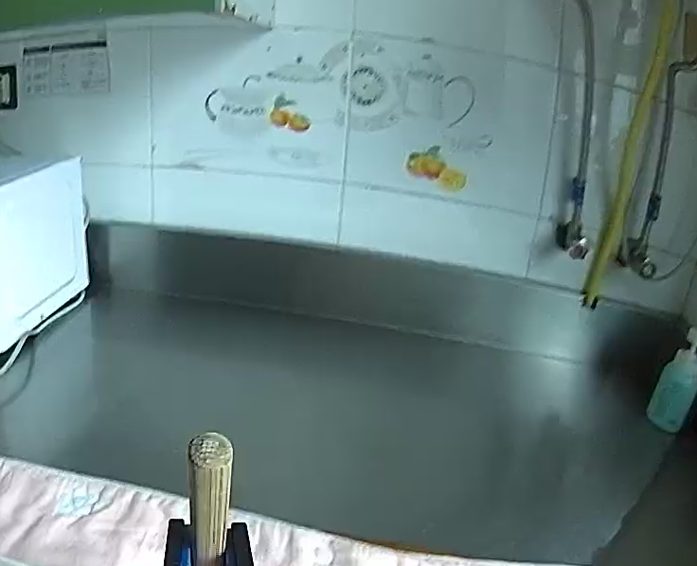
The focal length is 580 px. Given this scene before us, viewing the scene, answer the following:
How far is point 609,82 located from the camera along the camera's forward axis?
2.771ft

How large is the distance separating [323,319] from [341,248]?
0.410 ft

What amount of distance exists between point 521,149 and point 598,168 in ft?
0.44

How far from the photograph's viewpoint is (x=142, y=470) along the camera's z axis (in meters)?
0.56

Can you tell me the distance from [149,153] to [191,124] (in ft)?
0.31

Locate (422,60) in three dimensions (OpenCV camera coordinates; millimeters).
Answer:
(131, -351, 873)

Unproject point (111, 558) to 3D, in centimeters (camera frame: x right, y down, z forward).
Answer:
(-19.8, 23.6, 42.8)

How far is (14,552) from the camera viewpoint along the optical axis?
1.334 feet

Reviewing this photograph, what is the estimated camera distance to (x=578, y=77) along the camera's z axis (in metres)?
0.85

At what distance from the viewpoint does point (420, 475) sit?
0.63 metres

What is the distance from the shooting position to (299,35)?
87.3 centimetres

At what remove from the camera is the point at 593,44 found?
2.715 ft

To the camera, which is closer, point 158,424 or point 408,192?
point 158,424

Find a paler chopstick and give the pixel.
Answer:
(209, 496)

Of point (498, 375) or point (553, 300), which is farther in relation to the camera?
point (553, 300)

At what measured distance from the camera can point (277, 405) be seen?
2.377 ft

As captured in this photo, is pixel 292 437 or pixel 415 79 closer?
pixel 292 437

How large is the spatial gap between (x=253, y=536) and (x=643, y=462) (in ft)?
1.87
